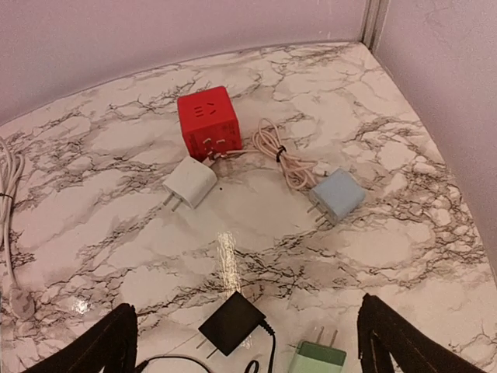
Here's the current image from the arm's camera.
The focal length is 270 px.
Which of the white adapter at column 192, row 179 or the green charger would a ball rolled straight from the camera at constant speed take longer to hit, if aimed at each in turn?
the white adapter
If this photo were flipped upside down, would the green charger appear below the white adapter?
no
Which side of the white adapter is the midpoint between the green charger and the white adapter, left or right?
right
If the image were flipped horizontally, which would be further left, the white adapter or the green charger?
the green charger
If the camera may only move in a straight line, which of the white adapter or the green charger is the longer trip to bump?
the white adapter
